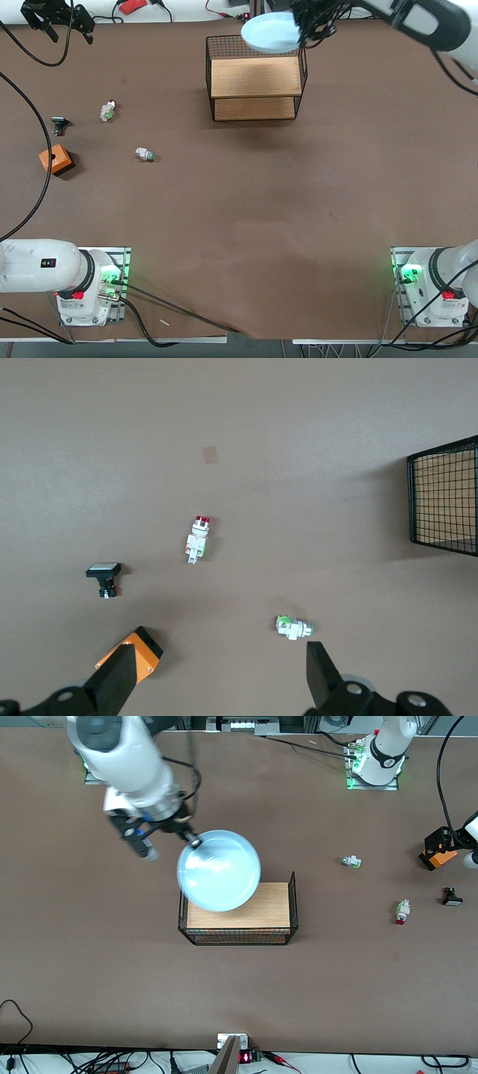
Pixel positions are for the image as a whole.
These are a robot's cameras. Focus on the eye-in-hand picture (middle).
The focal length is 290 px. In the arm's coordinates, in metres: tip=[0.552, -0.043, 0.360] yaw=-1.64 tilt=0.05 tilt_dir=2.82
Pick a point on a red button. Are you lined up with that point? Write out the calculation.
Red button: at (200, 528)
Spot straight below the gripper: (238, 547)
Gap right in the image: about -0.064 m
Gap up in the image: about 0.039 m
Image right, in the arm's axes = (cos(yaw), sin(yaw)) = (cos(-1.64), sin(-1.64)) = (-0.069, -0.998)
Image up, in the arm's axes = (-sin(yaw), cos(yaw)) = (0.998, -0.069)
Move = gap right * image right + gap up * image up = -0.064 * (-0.069, -0.998) + 0.039 * (0.998, -0.069) = (0.043, 0.061) m
Target = tip + move = (0.552, -0.043) + (0.043, 0.061) = (0.595, 0.018) m
Length of the move = sqrt(0.043^2 + 0.061^2) = 0.075 m
Lined up (within 0.02 m)? 0.075 >= 0.02, so no
